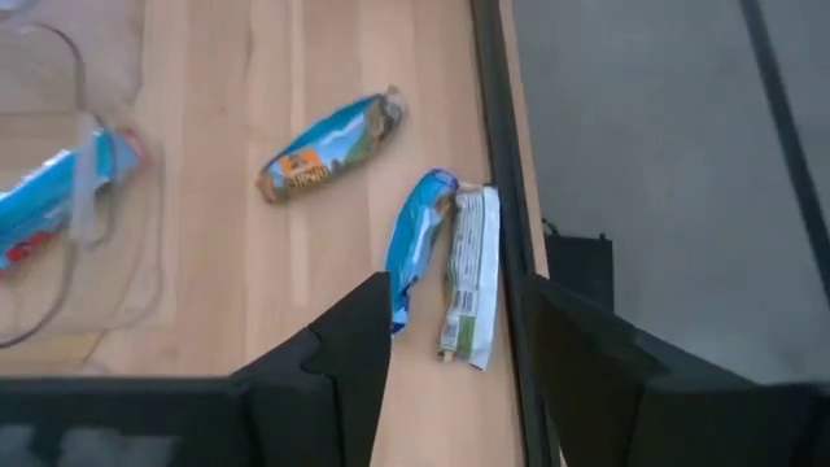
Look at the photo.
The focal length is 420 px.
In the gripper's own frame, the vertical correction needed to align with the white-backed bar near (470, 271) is 7.5 cm down.
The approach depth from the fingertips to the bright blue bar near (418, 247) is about 18.1 cm.
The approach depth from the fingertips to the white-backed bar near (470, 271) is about 17.6 cm.
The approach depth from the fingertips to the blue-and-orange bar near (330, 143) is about 22.6 cm.
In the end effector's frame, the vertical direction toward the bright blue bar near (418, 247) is down.
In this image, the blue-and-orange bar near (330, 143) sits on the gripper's left.
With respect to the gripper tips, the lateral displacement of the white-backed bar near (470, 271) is 2.8 cm right.
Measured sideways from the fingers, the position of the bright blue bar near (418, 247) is 0.9 cm left.
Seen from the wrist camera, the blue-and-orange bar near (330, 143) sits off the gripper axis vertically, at 0.9 cm up.
